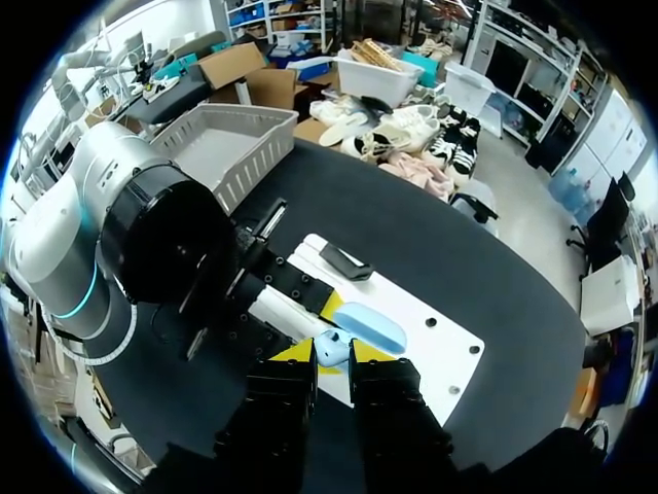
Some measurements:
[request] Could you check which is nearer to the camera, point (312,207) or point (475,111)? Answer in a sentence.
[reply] Pretty sure it's point (312,207).
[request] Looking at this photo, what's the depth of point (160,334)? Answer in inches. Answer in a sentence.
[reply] It's 9.6in away.
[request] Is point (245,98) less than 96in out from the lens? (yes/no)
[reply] yes
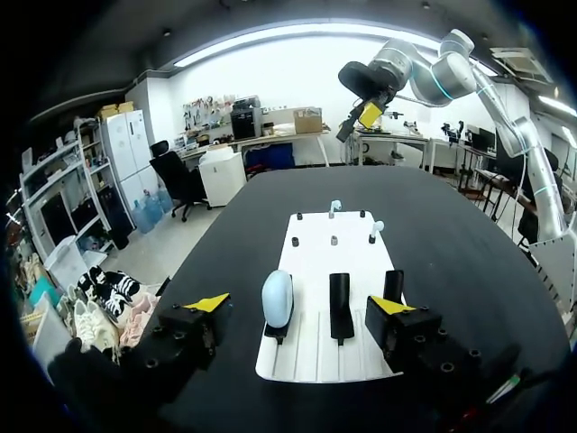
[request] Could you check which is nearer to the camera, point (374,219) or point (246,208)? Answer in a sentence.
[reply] Pretty sure it's point (374,219).
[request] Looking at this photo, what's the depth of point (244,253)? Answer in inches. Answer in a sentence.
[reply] It's 12.0in away.
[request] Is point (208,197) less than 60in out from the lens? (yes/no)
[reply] no
